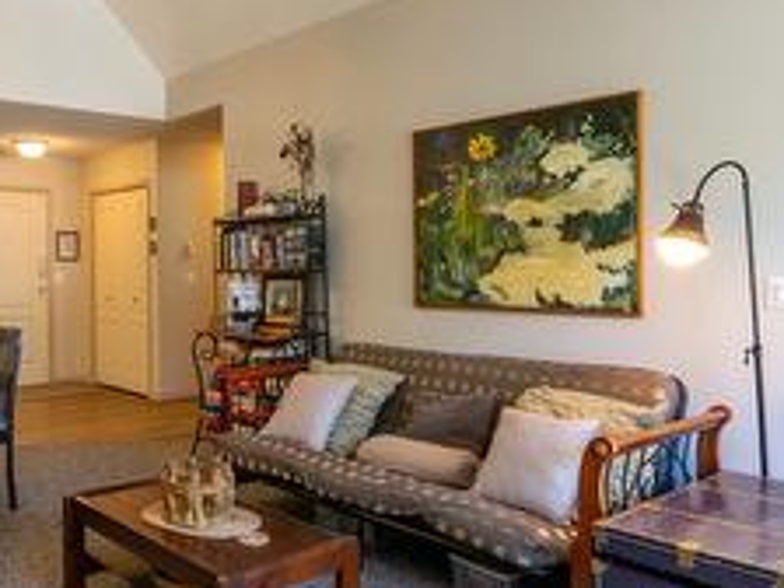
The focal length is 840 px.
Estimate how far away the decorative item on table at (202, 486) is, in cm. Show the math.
Endpoints: (162, 490), (235, 490)
Actual size ≈ 24.7 cm
Size in pixels = 235 - 162 = 73 px
Depth = focal length × actual size / size in pixels = 840 × 24.7 / 73 = 284.2 cm
